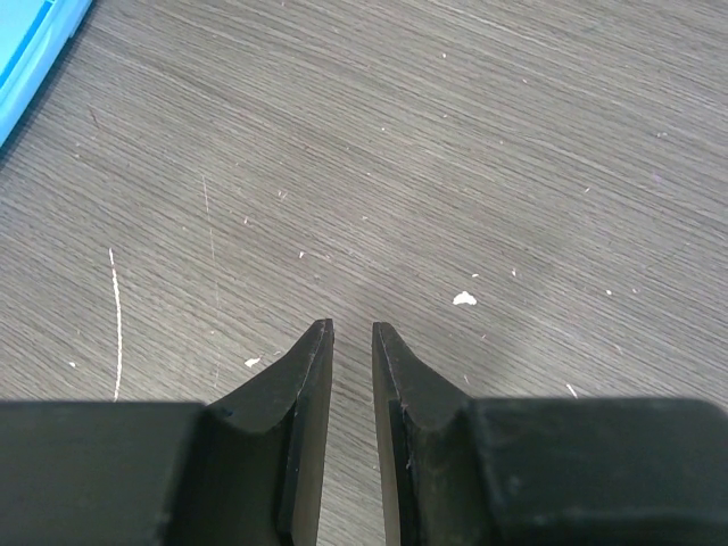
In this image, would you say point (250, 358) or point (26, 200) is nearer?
point (250, 358)

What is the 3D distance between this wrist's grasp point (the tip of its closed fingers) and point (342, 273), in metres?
0.07

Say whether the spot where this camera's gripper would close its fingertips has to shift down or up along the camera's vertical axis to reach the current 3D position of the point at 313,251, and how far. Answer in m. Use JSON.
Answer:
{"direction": "up", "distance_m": 0.031}

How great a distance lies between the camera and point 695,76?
225mm

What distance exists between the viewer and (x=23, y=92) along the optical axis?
0.24m

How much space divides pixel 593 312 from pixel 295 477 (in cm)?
18.2

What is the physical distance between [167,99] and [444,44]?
0.15 metres

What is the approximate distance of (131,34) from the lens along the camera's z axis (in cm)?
25.5

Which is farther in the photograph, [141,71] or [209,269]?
[141,71]

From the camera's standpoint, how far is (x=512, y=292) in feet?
0.70

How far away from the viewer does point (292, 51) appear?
245mm

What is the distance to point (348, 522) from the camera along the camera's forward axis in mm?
201

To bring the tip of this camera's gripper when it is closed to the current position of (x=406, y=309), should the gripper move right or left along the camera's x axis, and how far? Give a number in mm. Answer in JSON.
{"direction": "right", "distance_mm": 26}

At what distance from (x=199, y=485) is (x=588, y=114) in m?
0.25

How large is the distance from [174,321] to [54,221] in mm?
90

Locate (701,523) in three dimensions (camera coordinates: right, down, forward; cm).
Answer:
(2.3, 1.6, 3.0)

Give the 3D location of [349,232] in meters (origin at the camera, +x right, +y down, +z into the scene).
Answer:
(-0.004, -0.023, 0.225)

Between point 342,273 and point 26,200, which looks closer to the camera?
point 342,273

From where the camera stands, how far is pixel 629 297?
209 mm

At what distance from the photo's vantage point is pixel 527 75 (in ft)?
0.76

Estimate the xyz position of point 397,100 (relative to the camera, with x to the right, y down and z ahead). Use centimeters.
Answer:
(2.1, -9.4, 23.5)

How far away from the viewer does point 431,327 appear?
213 mm

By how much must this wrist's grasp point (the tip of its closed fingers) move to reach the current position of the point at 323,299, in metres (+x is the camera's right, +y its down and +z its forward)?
(-0.015, -0.007, 0.070)

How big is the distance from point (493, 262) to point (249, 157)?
0.447ft

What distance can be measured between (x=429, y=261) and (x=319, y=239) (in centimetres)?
5.6
